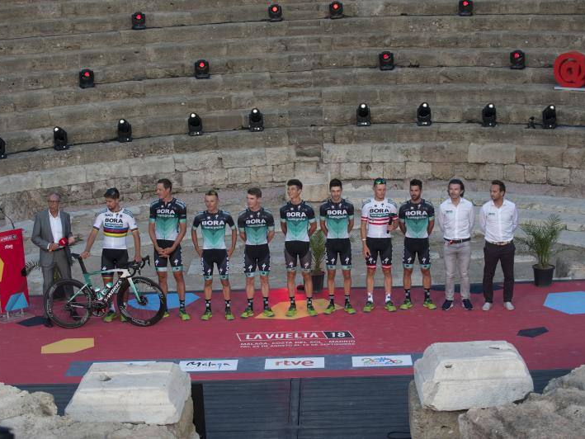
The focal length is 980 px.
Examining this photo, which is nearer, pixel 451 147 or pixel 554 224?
pixel 554 224

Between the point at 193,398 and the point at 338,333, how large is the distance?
3705 millimetres

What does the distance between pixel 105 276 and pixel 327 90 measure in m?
9.87

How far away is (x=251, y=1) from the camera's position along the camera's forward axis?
24191 mm

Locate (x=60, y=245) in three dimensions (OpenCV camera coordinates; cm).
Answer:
(-325, 36, 1367)

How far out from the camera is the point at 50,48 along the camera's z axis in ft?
73.8

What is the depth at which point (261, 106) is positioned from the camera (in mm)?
22070

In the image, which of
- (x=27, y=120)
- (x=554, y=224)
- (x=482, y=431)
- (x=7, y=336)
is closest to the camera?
(x=482, y=431)

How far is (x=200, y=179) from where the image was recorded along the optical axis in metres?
20.9

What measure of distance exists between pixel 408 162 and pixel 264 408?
1151cm

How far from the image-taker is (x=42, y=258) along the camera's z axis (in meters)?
13.8

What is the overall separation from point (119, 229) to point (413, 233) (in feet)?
13.4

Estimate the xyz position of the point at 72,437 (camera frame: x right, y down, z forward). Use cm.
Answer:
(-180, 178, 796)

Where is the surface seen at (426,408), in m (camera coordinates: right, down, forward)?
(1.21, 1.69, 8.80)

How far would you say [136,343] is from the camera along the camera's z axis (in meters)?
12.7

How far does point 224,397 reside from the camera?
10647 millimetres

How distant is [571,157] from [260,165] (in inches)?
254

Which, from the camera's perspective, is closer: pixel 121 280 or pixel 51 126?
pixel 121 280

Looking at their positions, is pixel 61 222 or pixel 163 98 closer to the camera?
pixel 61 222

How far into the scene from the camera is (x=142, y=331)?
43.1ft

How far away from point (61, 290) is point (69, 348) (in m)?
1.45

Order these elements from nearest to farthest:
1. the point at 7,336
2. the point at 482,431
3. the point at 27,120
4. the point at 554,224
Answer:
1. the point at 482,431
2. the point at 7,336
3. the point at 554,224
4. the point at 27,120

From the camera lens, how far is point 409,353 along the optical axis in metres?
12.0
